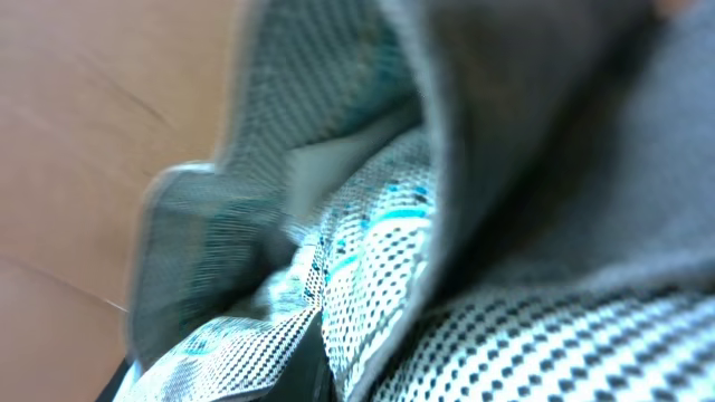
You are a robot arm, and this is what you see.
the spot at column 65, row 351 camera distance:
0.957 m
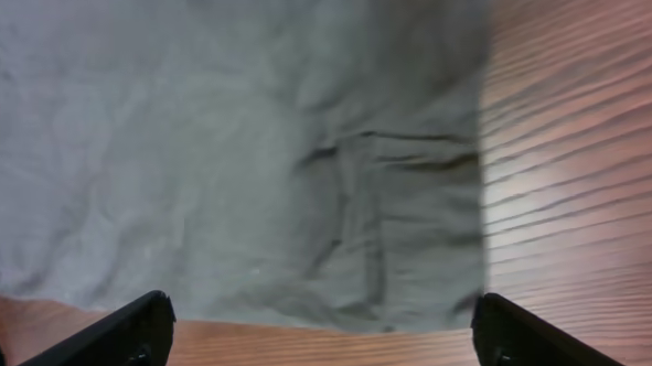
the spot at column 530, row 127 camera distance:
0.154 m
